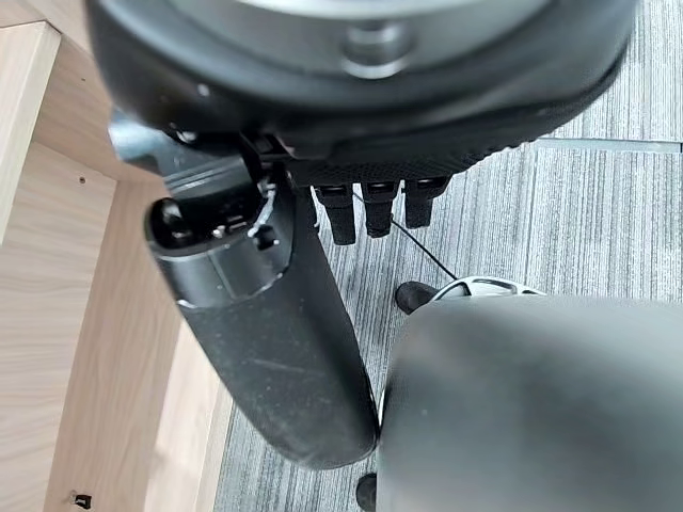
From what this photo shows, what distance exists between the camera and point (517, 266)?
0.576 m

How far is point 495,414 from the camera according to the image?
7.4 centimetres

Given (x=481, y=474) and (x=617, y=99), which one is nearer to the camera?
(x=481, y=474)

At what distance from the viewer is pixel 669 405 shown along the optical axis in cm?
5.7

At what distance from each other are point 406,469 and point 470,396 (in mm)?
27

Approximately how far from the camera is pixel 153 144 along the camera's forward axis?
0.198ft

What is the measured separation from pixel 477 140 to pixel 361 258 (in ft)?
1.888

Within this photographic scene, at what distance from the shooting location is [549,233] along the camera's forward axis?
57.6 cm

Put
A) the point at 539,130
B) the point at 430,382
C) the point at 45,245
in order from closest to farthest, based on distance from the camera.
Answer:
the point at 539,130, the point at 430,382, the point at 45,245

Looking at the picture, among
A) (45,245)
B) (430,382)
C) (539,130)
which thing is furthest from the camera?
(45,245)

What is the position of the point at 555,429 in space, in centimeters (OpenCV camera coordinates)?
(4.3, 3.3, 6.4)

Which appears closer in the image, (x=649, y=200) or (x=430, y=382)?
(x=430, y=382)

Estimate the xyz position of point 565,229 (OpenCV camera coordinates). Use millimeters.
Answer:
(399, -63, 573)

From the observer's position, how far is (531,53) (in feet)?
0.155

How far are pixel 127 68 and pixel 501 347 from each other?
10.0 cm

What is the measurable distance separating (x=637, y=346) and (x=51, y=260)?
70.8cm

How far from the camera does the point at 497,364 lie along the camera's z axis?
3.28 inches

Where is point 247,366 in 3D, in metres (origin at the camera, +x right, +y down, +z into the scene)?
(-0.022, 0.023, 0.075)

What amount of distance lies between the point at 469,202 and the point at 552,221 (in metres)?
0.146

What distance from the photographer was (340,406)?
0.285 ft

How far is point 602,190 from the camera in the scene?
572 millimetres

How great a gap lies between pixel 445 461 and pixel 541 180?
0.654 meters

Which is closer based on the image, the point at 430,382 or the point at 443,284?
the point at 430,382
